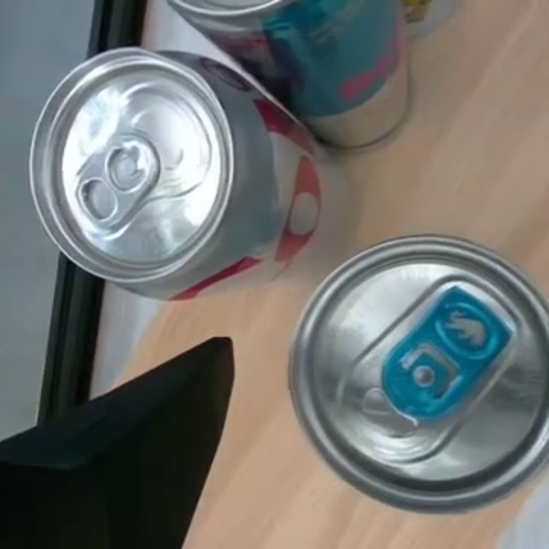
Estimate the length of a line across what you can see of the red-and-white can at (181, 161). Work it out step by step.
Actual span ≈ 5.6 cm
Edge pixels: (156, 54), (212, 290)
Span in the image = √((212 - 156)² + (290 - 54)²) = 243 px
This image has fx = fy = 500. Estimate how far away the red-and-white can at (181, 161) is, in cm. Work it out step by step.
Depth = focal length × actual span / span in the image = 500 × 5.6 / 243 = 11.5 cm
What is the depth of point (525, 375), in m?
0.08
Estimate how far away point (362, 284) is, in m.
0.09
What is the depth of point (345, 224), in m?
0.23
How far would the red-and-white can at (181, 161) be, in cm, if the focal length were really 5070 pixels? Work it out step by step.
Depth = focal length × actual span / span in the image = 5070 × 5.6 / 243 = 116.8 cm
